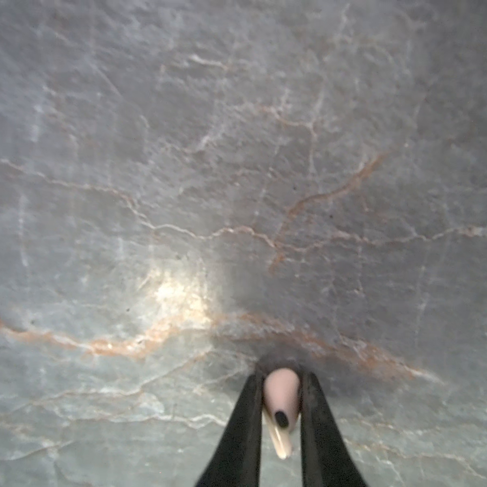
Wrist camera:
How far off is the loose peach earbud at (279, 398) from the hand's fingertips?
roughly 0.7 centimeters

